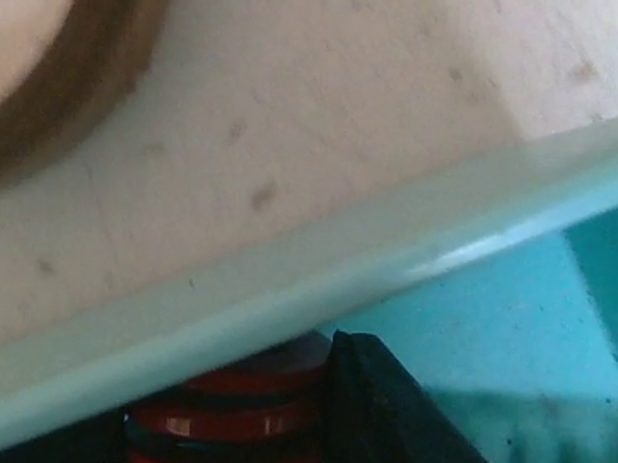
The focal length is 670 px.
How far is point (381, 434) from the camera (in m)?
0.065
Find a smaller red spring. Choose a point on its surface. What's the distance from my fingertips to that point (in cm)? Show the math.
Where the fingertips would meet: pixel (232, 375), depth ≈ 9.5 cm
Smaller red spring: pixel (226, 448), depth ≈ 8.1 cm
Ahead = object depth - fingertip depth = 8.1 - 9.5 = -1.4 cm
Right of the fingertips ≈ -0.1 cm
Down from the fingertips ≈ 0.4 cm
Straight-line distance = sqrt(ahead^2 + right^2 + down^2) = sqrt((-1.4)^2 + (-0.1)^2 + 0.4^2) = 1.5 cm
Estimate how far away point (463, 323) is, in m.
0.107
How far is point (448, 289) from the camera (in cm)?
10.7
